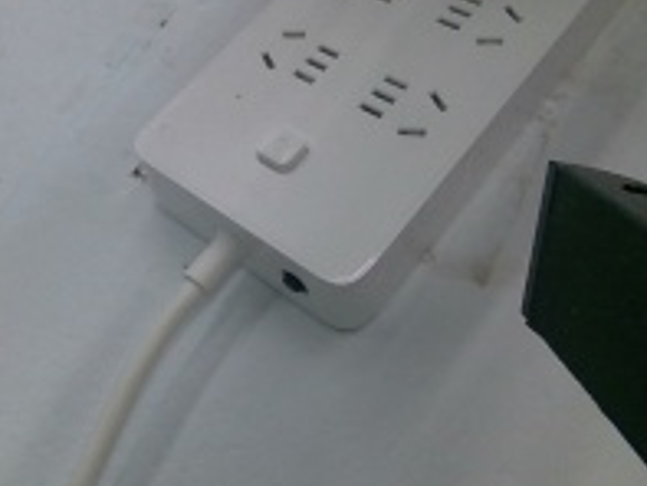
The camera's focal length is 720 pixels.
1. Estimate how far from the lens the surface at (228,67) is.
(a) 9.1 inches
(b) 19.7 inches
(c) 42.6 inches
a
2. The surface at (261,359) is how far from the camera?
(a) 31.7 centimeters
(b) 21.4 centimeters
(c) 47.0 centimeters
b
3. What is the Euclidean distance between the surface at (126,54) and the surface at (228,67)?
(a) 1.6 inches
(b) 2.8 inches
b
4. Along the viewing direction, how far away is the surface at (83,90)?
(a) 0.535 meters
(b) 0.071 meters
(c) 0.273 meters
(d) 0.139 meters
c
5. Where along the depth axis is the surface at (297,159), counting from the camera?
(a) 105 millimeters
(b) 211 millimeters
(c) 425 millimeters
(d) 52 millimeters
b
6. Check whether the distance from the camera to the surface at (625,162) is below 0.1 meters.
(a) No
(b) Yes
a
